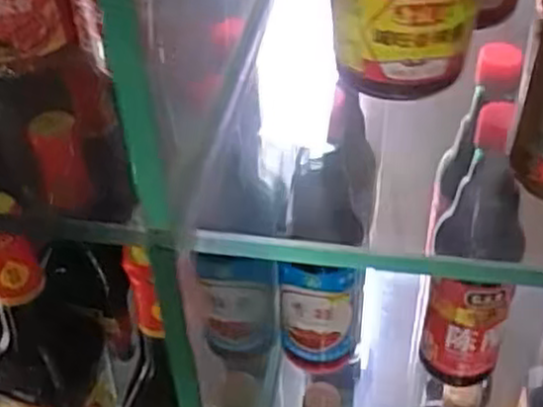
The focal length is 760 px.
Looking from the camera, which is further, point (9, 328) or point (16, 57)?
point (9, 328)

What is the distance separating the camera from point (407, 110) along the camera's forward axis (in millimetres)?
577

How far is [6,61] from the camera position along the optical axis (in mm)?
364

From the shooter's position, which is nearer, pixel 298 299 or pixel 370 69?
pixel 370 69

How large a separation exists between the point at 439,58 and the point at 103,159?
10.07 inches

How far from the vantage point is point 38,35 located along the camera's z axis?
355 millimetres

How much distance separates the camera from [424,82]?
33.8 centimetres

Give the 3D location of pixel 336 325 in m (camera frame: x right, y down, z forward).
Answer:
(0.048, 0.089, 0.561)

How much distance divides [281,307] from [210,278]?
58mm

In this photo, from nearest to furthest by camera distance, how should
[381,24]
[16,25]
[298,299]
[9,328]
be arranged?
[381,24] → [16,25] → [9,328] → [298,299]

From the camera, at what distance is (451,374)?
576mm

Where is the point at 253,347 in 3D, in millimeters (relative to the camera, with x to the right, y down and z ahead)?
(-13, 111, 597)

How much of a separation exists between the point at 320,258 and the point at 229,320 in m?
0.305

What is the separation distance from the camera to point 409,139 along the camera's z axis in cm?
61.1

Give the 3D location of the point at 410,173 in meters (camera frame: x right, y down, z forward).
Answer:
(0.120, -0.026, 0.646)

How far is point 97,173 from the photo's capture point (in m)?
0.510

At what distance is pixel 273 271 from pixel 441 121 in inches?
6.92

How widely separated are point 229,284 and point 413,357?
0.337 metres

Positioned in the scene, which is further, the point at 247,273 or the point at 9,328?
the point at 247,273

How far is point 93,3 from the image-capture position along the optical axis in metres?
0.333

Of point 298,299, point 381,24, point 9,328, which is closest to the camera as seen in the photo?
point 381,24

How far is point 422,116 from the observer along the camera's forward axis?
579 millimetres

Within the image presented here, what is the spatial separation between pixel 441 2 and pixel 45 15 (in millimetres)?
182
